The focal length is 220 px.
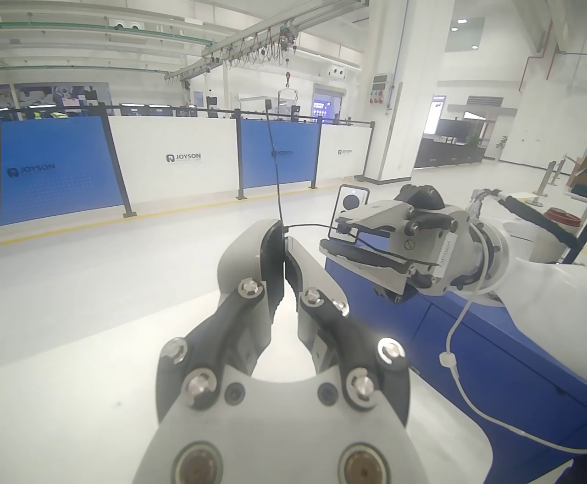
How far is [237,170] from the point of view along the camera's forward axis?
120.57 inches

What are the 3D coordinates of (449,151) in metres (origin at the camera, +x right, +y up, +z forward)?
(4.194, 2.316, 5.403)

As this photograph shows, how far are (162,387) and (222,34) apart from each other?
751.2 centimetres

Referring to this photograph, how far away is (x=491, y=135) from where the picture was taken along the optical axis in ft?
17.15

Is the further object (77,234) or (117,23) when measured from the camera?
(117,23)

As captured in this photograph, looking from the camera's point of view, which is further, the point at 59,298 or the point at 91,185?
the point at 91,185

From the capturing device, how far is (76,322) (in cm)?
126.7

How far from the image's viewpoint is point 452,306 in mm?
406

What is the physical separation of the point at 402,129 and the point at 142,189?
434.0 cm

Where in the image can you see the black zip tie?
[276,157]

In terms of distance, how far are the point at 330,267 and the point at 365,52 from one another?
470.9 centimetres

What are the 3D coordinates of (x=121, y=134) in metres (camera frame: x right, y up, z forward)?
(-1.702, 1.120, 2.191)

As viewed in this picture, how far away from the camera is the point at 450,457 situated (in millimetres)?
296

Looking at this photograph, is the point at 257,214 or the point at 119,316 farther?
the point at 257,214

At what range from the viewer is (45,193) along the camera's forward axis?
2.05 metres

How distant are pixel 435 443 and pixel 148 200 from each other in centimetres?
311.4

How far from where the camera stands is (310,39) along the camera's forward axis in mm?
5273

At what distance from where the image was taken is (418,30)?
3.18 meters
